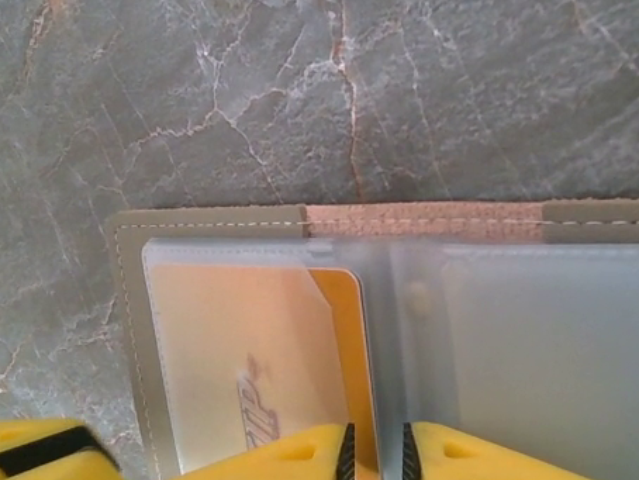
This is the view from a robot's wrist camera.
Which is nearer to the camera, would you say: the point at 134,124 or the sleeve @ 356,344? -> the sleeve @ 356,344
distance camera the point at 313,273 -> ~9.5 cm
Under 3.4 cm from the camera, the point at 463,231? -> no
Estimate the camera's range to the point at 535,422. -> ~7.9 cm
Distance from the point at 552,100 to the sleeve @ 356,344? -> ~4.9 cm
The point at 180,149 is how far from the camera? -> ~12.4 cm
